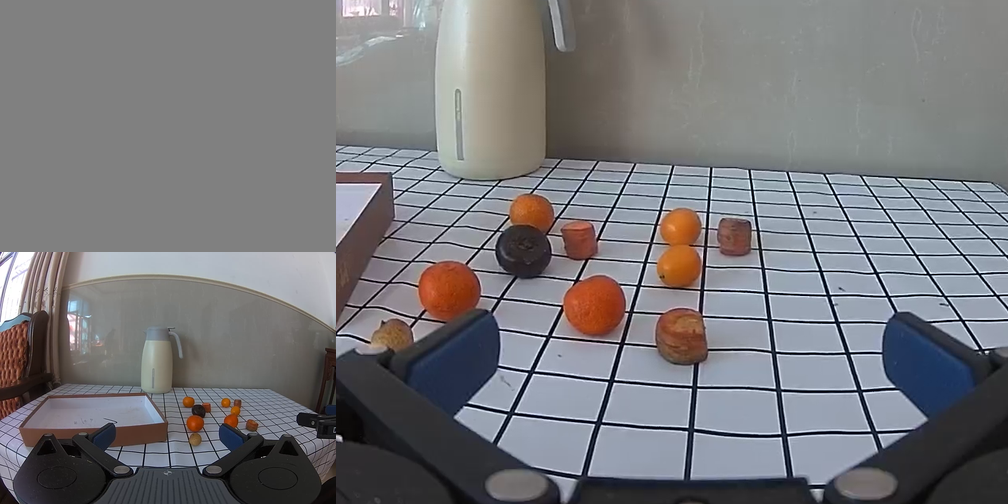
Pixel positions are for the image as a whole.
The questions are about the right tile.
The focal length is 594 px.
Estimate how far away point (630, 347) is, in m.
0.352
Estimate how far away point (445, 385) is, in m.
0.100
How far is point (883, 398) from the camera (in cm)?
30.6
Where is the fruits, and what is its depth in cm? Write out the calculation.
Position in the image: (595, 304)
Edges: (562, 305), (625, 305)
Size in the image = 625 - 562 = 63 px
Actual size ≈ 3.9 cm
Depth = focal length × actual size / size in the image = 594 × 3.9 / 63 = 36.8 cm
